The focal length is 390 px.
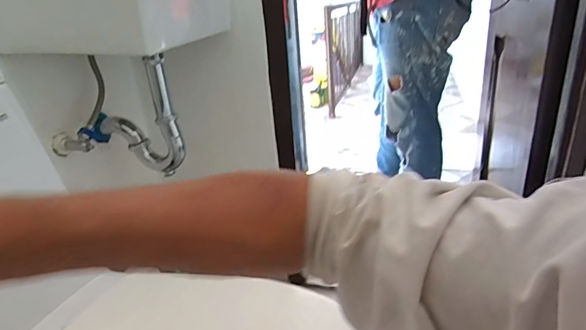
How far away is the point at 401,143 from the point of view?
3.492ft

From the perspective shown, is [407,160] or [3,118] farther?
[407,160]

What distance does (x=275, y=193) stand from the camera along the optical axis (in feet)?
0.835

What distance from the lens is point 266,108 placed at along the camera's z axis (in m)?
0.899

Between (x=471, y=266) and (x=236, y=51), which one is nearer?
(x=471, y=266)

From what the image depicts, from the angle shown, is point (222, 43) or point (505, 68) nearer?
point (222, 43)

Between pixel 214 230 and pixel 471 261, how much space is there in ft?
0.448

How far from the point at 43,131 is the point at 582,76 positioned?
102.7 cm

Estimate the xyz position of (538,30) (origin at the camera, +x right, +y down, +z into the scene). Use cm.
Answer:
(61.4, -33.6, 97.4)

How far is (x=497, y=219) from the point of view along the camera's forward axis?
0.179 metres

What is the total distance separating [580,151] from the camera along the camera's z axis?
2.564 ft

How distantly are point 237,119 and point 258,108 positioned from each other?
57mm

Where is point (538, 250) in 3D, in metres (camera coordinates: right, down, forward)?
(0.101, 0.035, 0.161)

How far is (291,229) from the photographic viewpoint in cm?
25.2

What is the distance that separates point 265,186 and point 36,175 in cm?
42.9

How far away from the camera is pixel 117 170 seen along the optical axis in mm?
871

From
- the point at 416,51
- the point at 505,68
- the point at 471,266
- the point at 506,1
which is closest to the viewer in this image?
the point at 471,266

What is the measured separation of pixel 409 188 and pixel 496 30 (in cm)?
114.0

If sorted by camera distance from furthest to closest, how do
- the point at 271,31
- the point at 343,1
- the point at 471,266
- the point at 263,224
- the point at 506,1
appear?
1. the point at 343,1
2. the point at 506,1
3. the point at 271,31
4. the point at 263,224
5. the point at 471,266

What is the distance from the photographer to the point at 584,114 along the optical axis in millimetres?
768

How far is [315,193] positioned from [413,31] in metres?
0.768

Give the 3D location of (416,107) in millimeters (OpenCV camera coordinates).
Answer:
(317, -146, 996)

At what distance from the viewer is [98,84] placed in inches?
30.72
